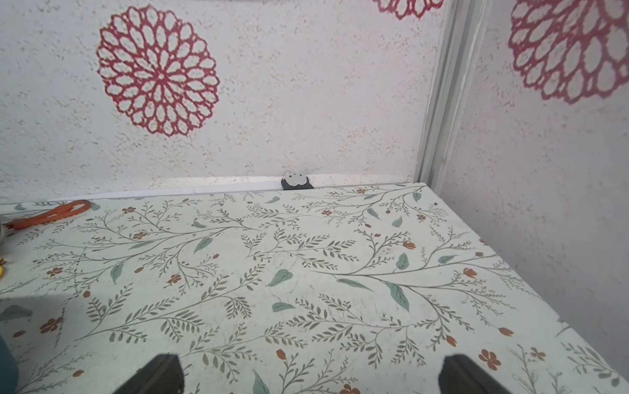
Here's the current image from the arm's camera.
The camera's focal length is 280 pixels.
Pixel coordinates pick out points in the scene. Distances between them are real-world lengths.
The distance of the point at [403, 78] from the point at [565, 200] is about 304 mm.
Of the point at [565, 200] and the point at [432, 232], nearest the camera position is the point at [565, 200].
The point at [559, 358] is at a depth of 247 mm.
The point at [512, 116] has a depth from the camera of 384 mm.
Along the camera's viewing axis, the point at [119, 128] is 467 mm out.
